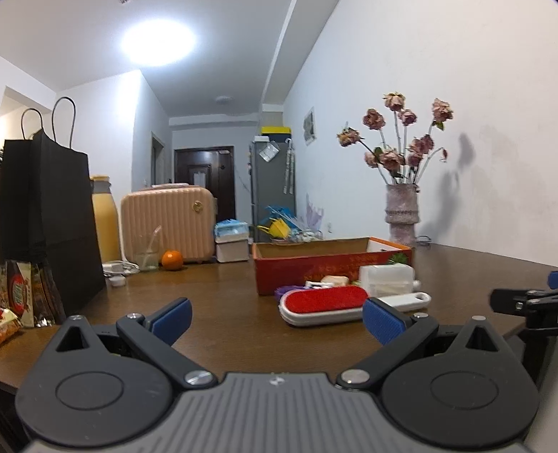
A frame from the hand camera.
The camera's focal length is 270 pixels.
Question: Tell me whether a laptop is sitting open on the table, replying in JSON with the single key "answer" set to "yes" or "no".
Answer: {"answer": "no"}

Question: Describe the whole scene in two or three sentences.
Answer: A low view across a brown tabletop shows a black bag with handles on the left, a ribbed pinkish-tan case, a reddish-brown open box and a vase of dried-looking flowers. A red and white object lies nearer the camera, and the black gripper fingers show at the bottom of the frame. Behind the table are white walls, a dark doorway and a bright ceiling light.

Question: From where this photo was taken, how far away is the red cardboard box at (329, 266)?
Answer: around 48.9 cm

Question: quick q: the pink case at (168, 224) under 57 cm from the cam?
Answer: nope

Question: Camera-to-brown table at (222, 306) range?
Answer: around 43.6 cm

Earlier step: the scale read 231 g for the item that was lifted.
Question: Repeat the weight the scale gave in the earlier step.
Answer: 231 g

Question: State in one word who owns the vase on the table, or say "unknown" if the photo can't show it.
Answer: Unknown

